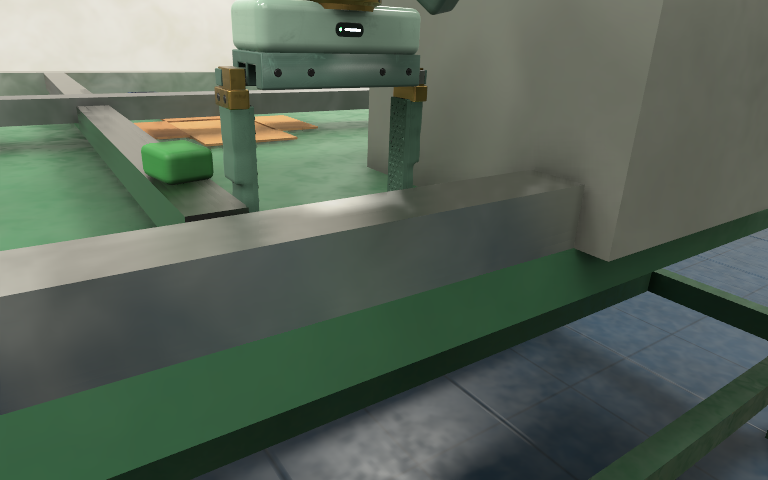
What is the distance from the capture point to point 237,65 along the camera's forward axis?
1.047 feet

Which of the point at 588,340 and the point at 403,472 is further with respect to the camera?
the point at 588,340

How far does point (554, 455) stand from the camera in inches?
53.78

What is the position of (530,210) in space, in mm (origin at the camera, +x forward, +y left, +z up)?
(359, -99, 20)

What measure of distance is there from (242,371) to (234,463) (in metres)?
1.177

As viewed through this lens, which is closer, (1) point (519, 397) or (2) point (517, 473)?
(2) point (517, 473)

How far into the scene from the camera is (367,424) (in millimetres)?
1447

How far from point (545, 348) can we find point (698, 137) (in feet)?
5.079

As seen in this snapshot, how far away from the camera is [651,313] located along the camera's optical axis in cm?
211.3

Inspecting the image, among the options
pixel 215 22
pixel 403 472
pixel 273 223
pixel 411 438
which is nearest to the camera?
pixel 273 223

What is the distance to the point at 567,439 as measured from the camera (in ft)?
4.669

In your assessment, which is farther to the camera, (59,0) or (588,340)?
(59,0)

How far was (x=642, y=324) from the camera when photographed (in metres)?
2.027

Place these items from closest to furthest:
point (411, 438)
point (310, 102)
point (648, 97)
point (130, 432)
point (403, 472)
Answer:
1. point (130, 432)
2. point (648, 97)
3. point (310, 102)
4. point (403, 472)
5. point (411, 438)

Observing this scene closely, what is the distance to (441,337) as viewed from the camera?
348 mm

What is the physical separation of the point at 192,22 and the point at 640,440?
199.63 inches

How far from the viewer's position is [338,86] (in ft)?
1.050

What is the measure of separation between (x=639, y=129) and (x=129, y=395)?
33.6 centimetres

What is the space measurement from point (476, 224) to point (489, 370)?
4.813 feet

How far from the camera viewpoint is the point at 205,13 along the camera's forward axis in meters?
5.031

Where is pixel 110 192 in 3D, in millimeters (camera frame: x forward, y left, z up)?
(489, 253, 44)

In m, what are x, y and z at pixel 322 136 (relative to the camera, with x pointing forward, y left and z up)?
(0.794, 0.092, 0.156)

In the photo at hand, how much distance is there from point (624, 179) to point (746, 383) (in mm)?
1027
